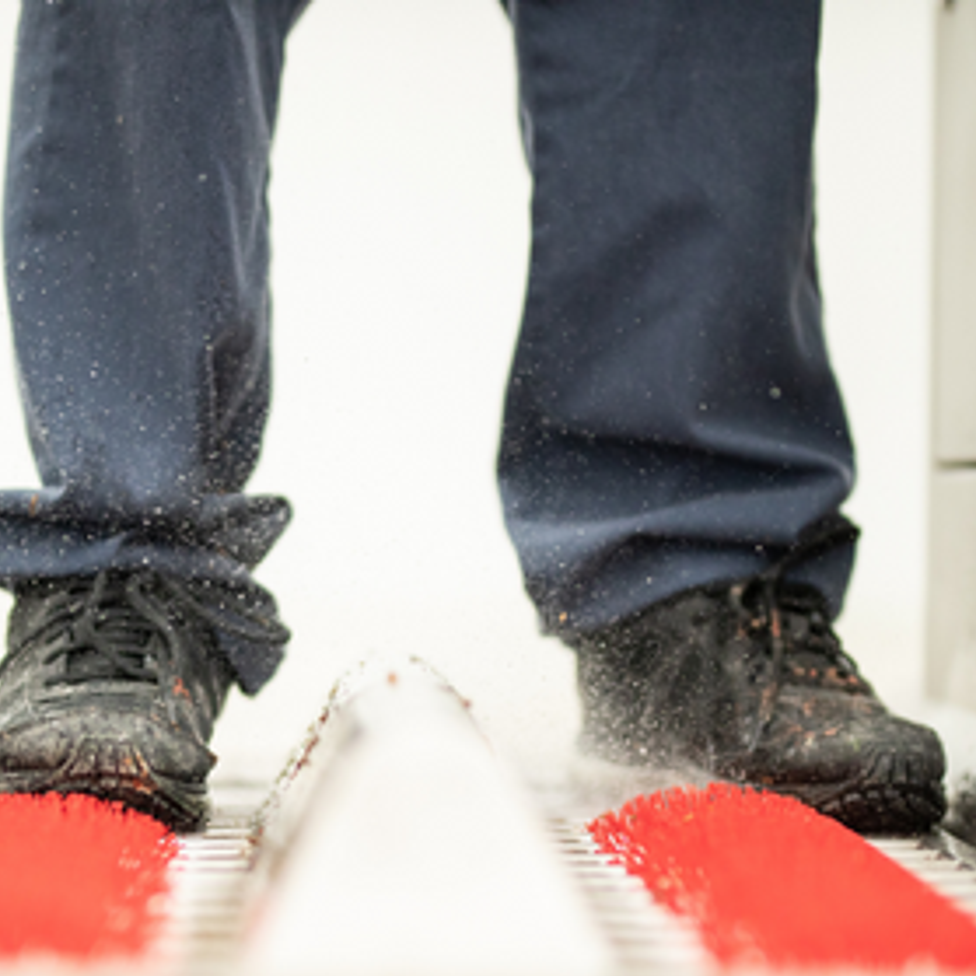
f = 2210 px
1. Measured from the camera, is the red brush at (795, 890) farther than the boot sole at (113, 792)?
No
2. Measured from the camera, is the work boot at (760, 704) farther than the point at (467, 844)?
Yes
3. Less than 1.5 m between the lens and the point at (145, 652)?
Yes
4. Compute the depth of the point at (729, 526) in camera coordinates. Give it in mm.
1144 mm
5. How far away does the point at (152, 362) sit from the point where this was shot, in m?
1.102 m
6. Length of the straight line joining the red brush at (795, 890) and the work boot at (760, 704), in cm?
26.0 cm
